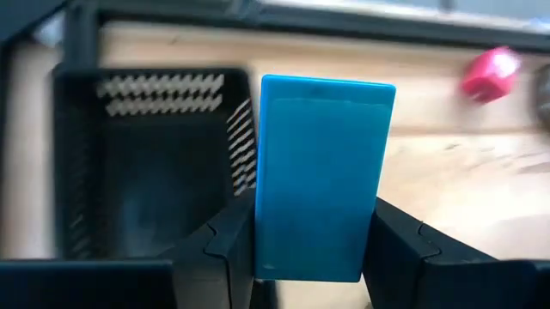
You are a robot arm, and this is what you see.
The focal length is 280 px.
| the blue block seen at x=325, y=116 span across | 3.3 cm |
